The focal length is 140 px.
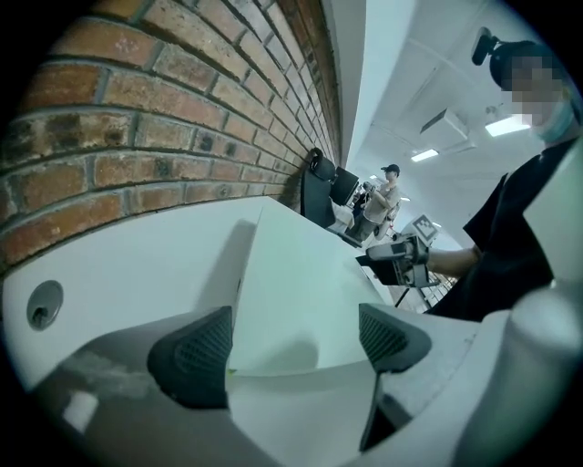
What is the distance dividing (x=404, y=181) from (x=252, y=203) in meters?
4.598

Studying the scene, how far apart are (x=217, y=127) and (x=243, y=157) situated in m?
0.131

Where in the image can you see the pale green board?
[301, 293]

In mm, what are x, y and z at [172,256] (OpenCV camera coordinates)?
(-190, 30, 169)

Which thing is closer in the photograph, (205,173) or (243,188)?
(205,173)

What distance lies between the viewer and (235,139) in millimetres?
288

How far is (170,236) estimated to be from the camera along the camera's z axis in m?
0.190

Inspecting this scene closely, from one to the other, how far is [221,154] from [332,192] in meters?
1.808

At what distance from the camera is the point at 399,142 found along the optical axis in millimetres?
2470

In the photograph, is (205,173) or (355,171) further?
(355,171)

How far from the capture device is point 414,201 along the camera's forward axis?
3362 millimetres

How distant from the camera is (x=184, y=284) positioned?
154 millimetres

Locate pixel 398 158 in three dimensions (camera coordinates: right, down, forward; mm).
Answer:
(2756, -2136, 2882)

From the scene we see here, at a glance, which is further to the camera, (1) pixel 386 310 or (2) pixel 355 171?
(2) pixel 355 171

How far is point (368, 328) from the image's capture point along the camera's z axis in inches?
3.03

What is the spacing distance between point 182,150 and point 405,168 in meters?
4.618

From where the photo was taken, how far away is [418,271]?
0.220 meters

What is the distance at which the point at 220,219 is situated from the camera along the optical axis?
0.306 m
